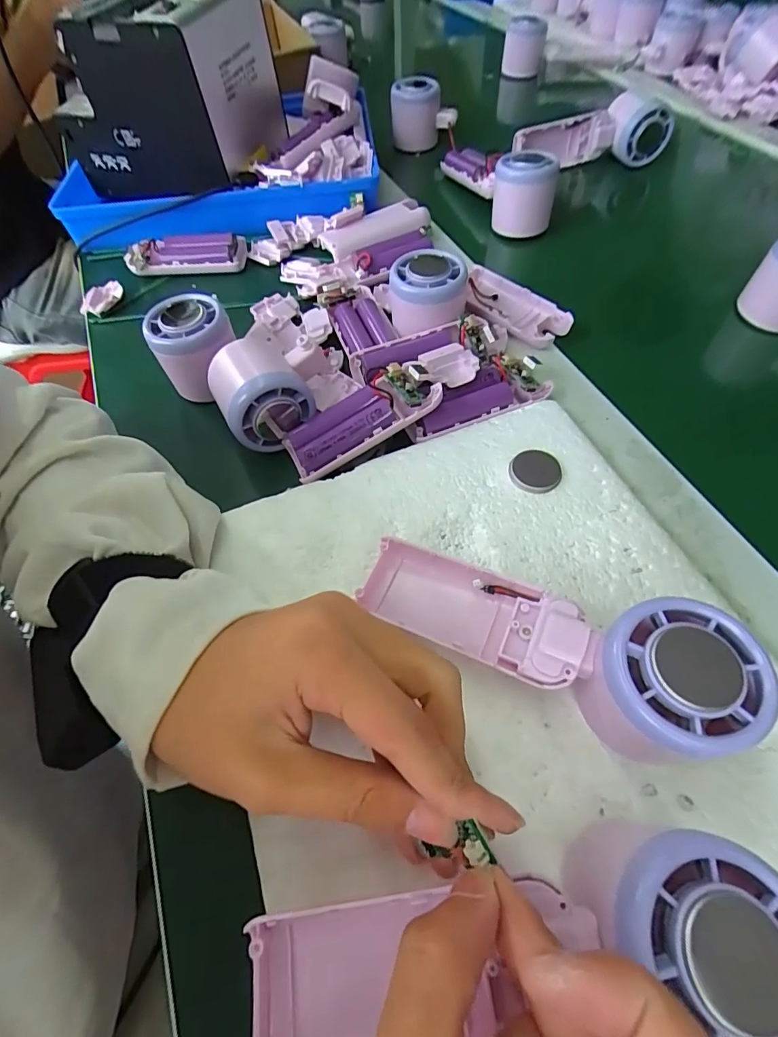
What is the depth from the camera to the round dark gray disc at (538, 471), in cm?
27.7
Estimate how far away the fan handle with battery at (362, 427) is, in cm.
29.4
